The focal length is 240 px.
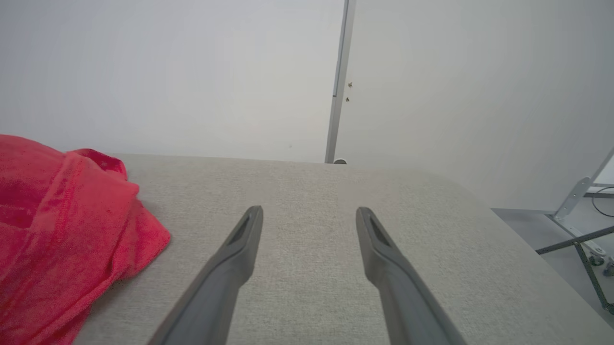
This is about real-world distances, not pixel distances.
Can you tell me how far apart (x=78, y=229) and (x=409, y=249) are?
293 millimetres

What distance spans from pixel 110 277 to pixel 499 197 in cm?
106.6

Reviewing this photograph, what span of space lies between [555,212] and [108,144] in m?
1.519

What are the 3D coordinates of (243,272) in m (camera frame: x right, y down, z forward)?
(-0.022, 0.028, 0.082)

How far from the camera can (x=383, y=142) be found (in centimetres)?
71.5

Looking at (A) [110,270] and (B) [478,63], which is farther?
(B) [478,63]

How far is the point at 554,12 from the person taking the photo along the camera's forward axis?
0.556 metres

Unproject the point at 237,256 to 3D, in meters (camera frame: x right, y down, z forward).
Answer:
(-0.023, 0.022, 0.078)

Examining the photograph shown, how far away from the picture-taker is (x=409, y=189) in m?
0.385

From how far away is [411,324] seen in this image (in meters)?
0.061

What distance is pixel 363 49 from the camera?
587mm

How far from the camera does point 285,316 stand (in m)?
0.186

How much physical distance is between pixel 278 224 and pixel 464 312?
19.6 cm

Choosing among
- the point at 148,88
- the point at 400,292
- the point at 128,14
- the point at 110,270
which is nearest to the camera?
the point at 400,292

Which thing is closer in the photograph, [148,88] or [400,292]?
[400,292]

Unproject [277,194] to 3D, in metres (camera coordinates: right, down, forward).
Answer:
(-0.041, 0.005, 0.326)

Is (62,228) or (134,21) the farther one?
(134,21)

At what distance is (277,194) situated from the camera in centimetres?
32.6

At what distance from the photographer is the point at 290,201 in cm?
31.2

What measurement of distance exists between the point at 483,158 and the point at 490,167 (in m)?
0.050

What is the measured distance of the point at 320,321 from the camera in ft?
0.610

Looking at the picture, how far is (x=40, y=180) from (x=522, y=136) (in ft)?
3.435

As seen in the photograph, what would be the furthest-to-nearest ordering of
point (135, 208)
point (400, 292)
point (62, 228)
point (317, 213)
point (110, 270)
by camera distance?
point (317, 213)
point (135, 208)
point (110, 270)
point (62, 228)
point (400, 292)
